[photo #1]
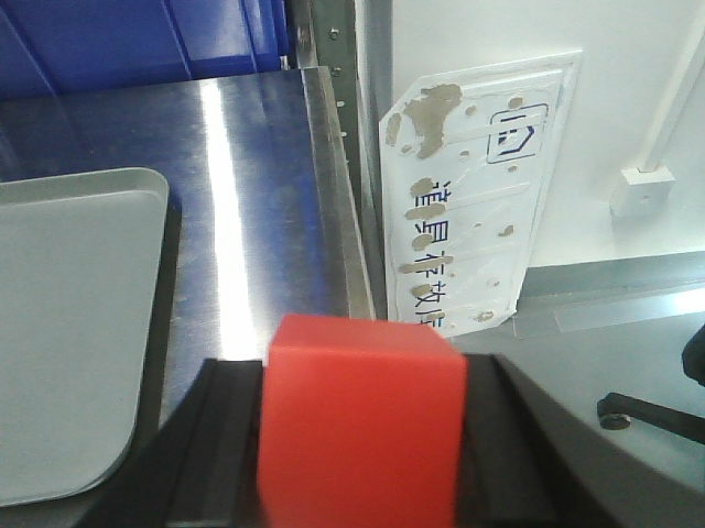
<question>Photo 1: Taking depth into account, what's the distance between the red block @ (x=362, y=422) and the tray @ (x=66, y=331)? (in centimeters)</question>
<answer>29.7 cm</answer>
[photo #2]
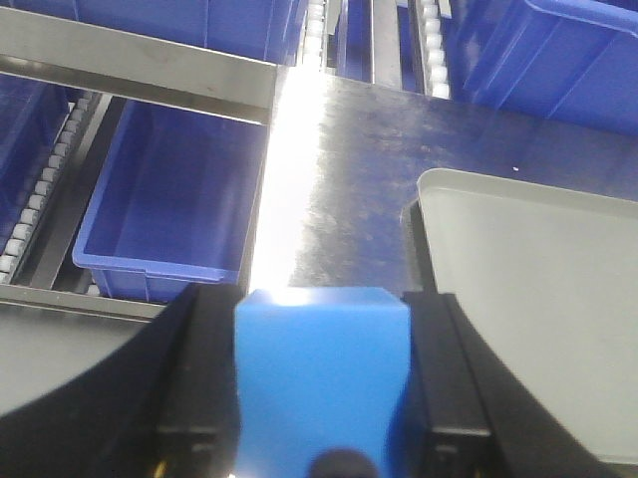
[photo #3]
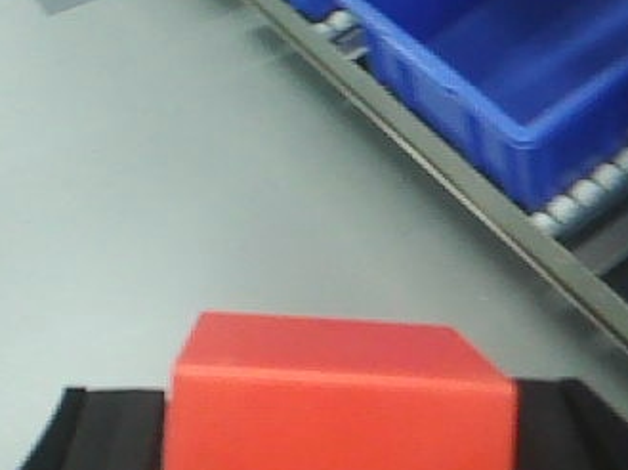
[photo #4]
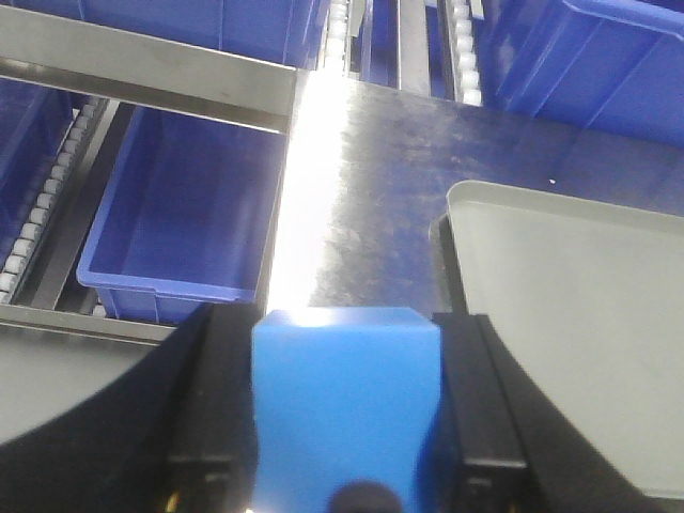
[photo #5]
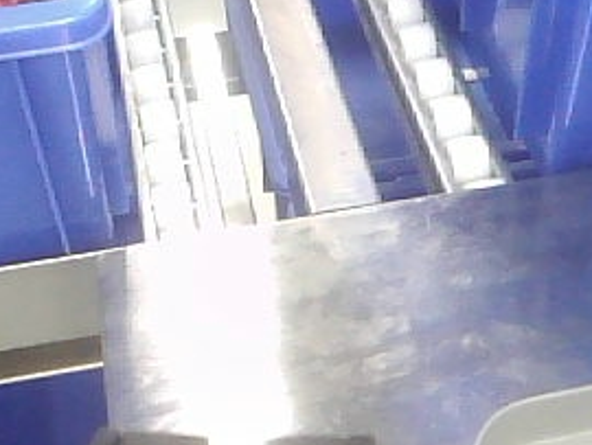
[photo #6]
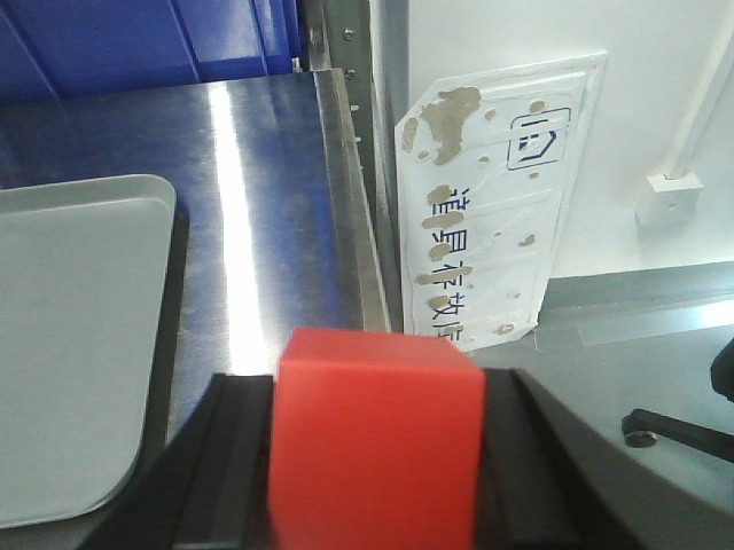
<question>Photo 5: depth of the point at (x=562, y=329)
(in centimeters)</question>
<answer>46.6 cm</answer>
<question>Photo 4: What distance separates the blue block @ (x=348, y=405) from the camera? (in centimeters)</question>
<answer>9.4 cm</answer>
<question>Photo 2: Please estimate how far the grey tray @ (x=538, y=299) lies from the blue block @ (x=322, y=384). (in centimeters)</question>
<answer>33.9 cm</answer>
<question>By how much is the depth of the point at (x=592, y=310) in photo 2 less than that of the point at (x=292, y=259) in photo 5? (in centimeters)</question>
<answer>12.0 cm</answer>
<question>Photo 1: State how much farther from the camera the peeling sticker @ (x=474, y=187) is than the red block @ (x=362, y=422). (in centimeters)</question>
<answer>84.6 cm</answer>
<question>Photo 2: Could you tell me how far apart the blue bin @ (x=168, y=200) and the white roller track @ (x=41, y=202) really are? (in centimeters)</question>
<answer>25.7 cm</answer>
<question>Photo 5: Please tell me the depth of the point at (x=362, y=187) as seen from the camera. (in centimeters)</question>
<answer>55.5 cm</answer>
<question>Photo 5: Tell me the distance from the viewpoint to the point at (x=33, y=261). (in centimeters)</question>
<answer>53.9 cm</answer>
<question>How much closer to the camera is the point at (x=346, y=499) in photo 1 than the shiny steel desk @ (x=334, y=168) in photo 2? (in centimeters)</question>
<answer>34.6 cm</answer>
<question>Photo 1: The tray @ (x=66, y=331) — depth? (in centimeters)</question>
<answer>32.8 cm</answer>
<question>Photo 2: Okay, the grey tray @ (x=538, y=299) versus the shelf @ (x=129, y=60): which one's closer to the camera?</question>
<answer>the grey tray</answer>
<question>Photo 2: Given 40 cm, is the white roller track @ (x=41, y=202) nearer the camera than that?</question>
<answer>no</answer>
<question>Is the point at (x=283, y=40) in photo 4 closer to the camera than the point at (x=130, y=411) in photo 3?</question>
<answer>no</answer>
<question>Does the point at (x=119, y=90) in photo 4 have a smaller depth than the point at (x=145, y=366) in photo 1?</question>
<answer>no</answer>
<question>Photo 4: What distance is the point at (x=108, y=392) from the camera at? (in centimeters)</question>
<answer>8.3 cm</answer>
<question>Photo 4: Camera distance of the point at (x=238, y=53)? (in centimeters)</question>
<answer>54.5 cm</answer>
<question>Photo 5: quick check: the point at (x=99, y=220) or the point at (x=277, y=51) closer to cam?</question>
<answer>the point at (x=99, y=220)</answer>
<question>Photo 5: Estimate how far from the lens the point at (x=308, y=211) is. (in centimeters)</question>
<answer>54.2 cm</answer>
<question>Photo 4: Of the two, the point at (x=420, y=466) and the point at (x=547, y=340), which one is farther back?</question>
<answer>the point at (x=547, y=340)</answer>
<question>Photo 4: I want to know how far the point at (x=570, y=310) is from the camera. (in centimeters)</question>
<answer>38.7 cm</answer>
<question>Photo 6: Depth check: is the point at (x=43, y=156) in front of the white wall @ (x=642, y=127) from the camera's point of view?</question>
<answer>yes</answer>
